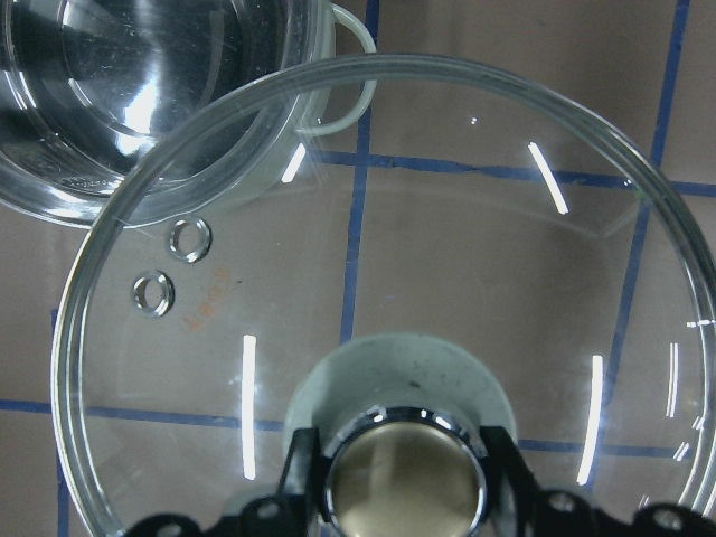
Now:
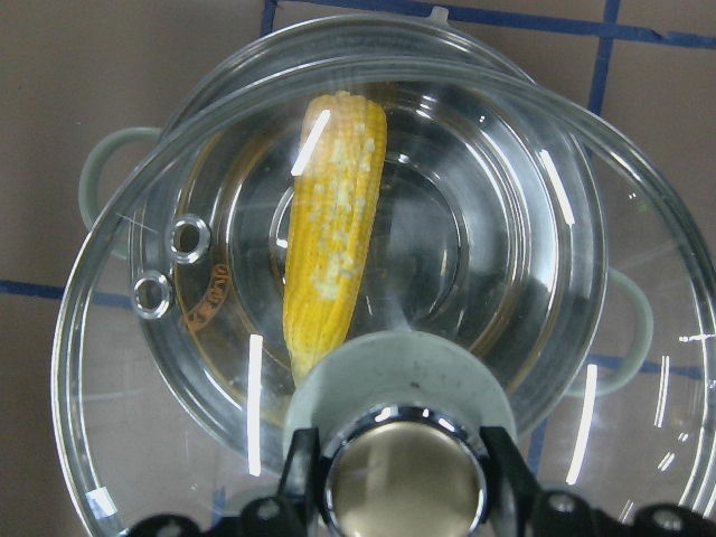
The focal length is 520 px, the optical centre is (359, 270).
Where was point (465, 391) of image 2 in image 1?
moved
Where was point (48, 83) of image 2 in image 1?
out of view
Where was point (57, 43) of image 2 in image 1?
out of view
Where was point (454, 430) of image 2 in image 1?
moved
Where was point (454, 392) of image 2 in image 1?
moved
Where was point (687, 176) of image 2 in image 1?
out of view
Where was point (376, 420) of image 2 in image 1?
moved
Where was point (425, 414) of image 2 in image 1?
moved
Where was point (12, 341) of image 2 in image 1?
out of view
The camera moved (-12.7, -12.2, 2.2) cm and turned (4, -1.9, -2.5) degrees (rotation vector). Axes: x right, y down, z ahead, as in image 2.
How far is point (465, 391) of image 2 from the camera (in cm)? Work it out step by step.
Match in image 1: it moved, so can't triangulate
Estimated depth ~ 14.8 cm
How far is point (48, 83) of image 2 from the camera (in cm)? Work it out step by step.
Match in image 1: out of view, so can't triangulate
Estimated depth ~ 38.4 cm
